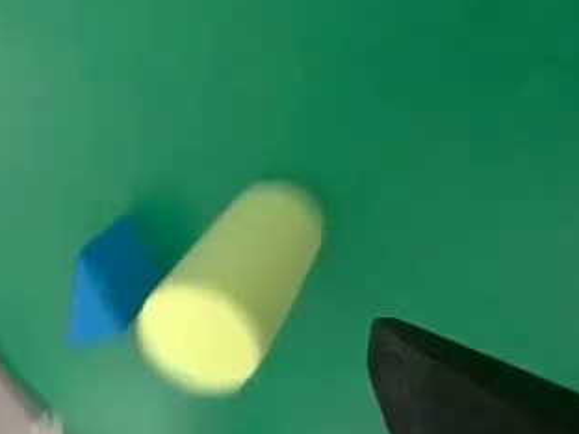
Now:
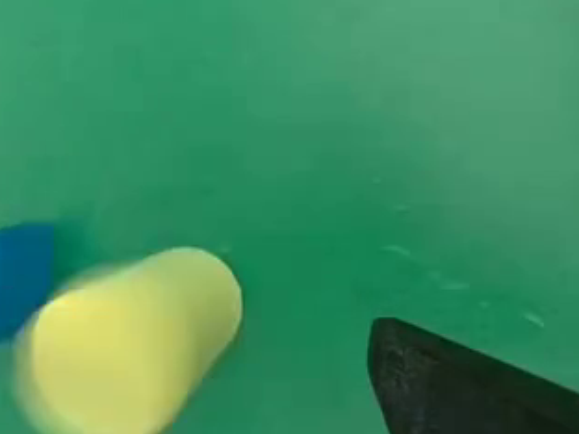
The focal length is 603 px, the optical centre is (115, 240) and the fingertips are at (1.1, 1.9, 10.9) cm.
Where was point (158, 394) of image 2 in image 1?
[255, 333]
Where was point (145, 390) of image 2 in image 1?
[243, 336]
